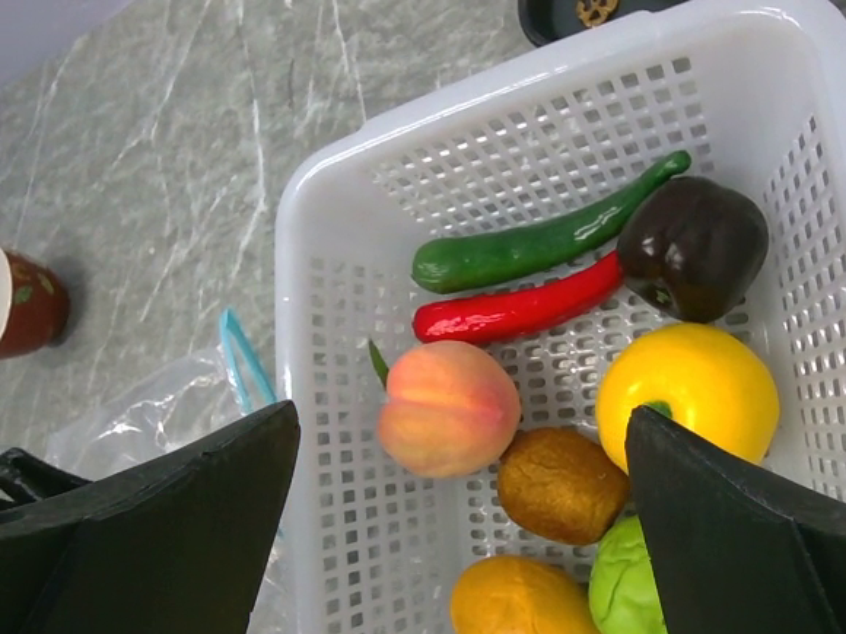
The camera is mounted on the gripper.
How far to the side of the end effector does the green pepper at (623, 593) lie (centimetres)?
right: 6.6cm

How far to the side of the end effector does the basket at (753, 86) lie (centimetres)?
right: 11.1cm

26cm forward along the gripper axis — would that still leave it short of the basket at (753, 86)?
nope

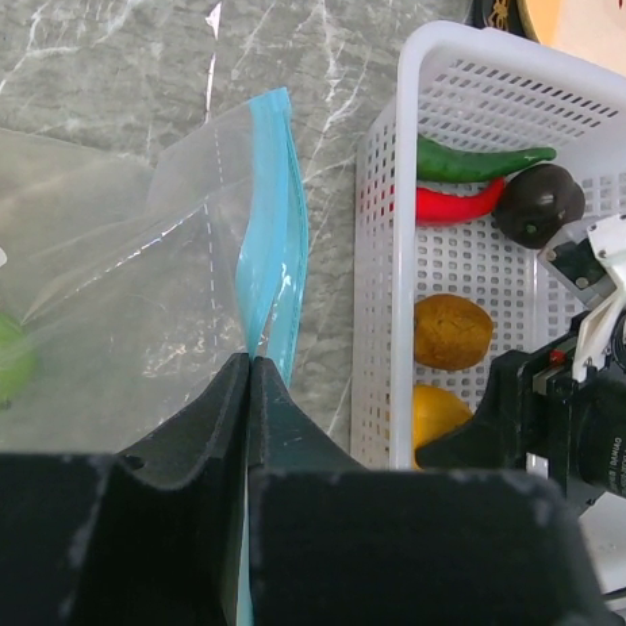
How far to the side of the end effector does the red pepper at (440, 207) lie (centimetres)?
right: 12.6cm

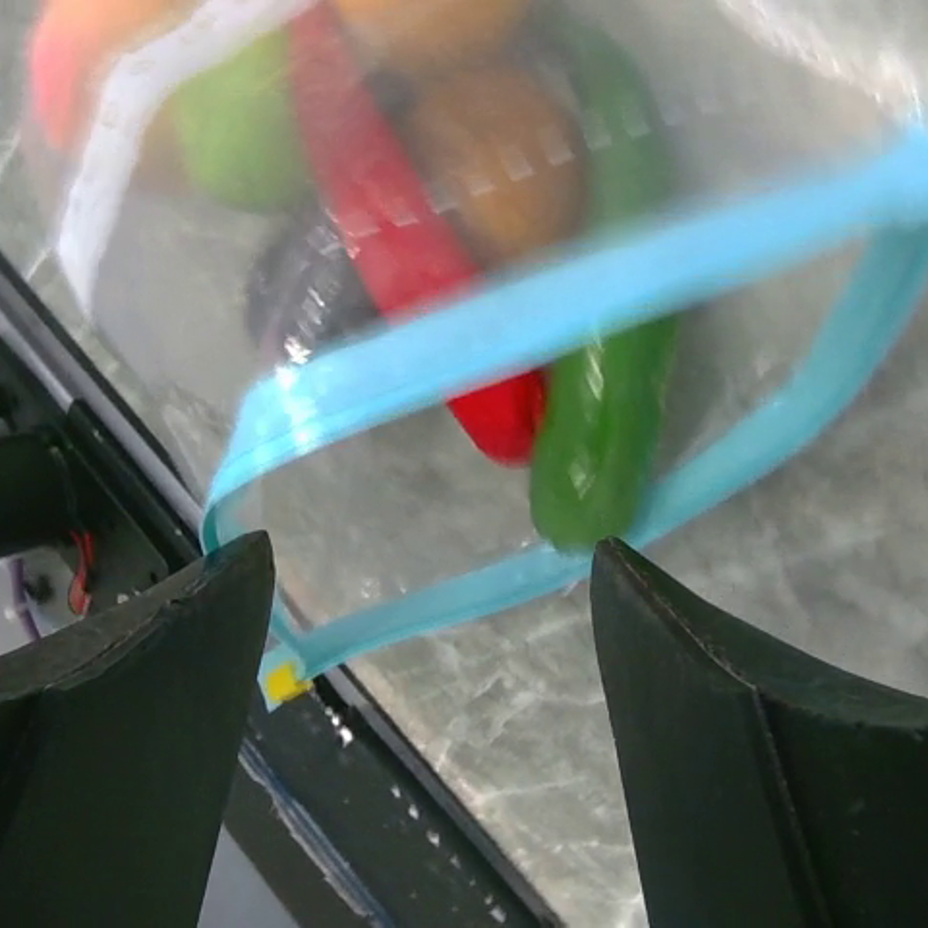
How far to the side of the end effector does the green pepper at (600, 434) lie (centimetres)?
right: 4.4cm

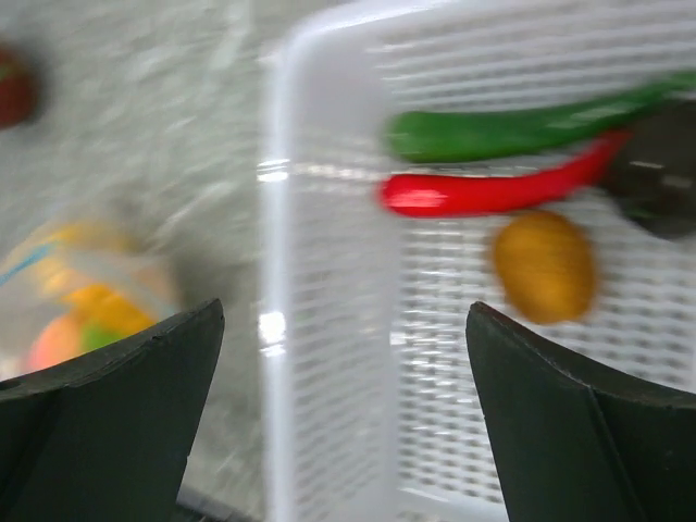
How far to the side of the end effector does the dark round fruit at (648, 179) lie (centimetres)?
right: 14.2cm

